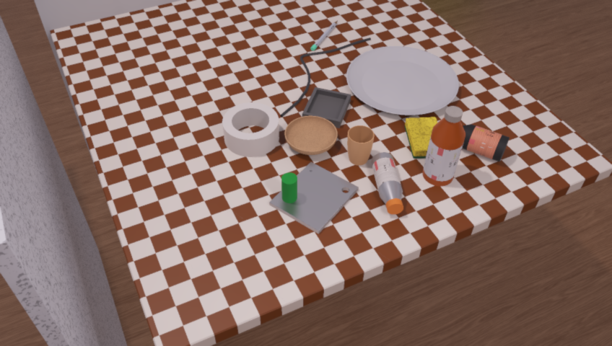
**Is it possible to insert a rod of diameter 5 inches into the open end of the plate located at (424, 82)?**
Yes

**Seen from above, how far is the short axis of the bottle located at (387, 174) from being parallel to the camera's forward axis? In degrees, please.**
About 84 degrees

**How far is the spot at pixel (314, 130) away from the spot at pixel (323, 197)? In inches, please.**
About 7 inches

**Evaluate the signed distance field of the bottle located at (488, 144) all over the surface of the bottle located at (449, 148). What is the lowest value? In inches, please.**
About 2 inches

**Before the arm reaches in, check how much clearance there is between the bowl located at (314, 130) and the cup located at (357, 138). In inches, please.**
About 1 inch

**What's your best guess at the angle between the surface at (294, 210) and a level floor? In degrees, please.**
About 0 degrees

